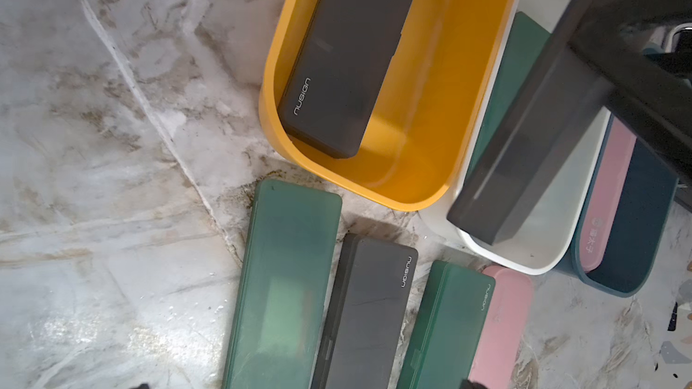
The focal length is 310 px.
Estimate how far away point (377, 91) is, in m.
0.25
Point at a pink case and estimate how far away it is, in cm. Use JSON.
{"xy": [511, 300], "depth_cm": 35.4}
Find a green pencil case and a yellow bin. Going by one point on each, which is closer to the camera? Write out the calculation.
Green pencil case: at (287, 265), depth ~ 24.6 cm
Yellow bin: at (420, 132), depth ~ 28.0 cm
Compare the depths: 24.6 < 28.0
Closer to the camera: green pencil case
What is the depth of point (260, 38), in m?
0.24
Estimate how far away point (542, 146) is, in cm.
13.0
